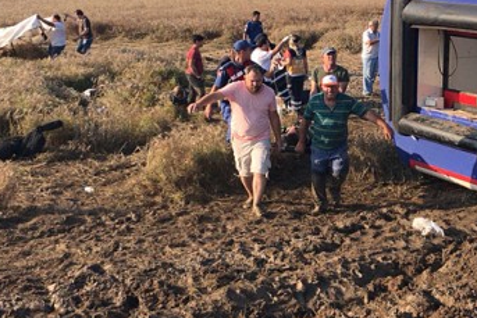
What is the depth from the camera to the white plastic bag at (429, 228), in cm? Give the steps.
Edge pixels: (410, 224), (444, 232)
Physical size across the view ≈ 27.8 cm
Size in the image = √((444 − 410)² + (232 − 224)²) = 35 px
Focal length ≈ 770 px
Distance from the camera = focal length × physical size / size in the image = 770 × 27.8 / 35 = 611.6 cm
